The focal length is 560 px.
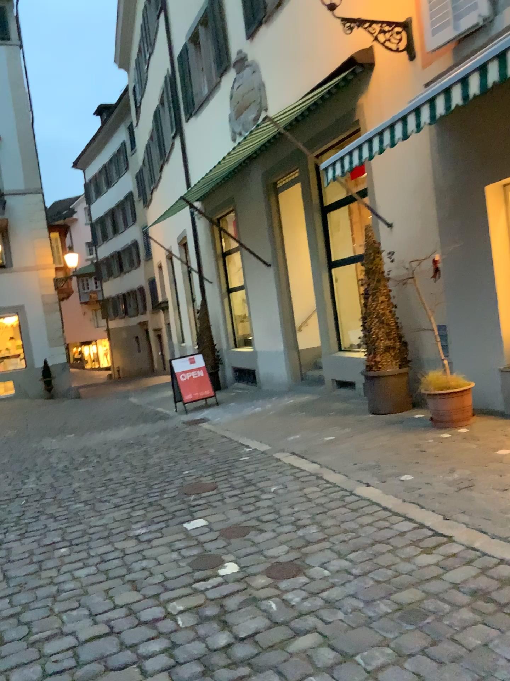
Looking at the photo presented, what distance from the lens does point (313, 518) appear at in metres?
3.67

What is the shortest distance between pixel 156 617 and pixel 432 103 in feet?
11.6

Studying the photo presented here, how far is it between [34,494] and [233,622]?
2991 millimetres

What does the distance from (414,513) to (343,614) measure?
1193 mm

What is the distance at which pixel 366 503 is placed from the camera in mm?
3811

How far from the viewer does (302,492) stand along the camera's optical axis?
13.9ft

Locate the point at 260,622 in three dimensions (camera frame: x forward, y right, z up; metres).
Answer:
(2.47, 0.03, -1.27)

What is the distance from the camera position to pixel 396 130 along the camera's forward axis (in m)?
4.31

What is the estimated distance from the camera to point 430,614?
2.36 metres

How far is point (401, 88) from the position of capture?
14.3ft

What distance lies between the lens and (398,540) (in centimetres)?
314

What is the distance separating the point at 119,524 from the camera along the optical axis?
3.95 m

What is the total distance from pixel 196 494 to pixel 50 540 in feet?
3.76

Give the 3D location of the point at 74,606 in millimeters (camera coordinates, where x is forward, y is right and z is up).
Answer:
(2805, -892, -1358)

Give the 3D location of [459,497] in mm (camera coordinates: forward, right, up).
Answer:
(3564, 1300, -1037)

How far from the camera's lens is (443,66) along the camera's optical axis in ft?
12.6
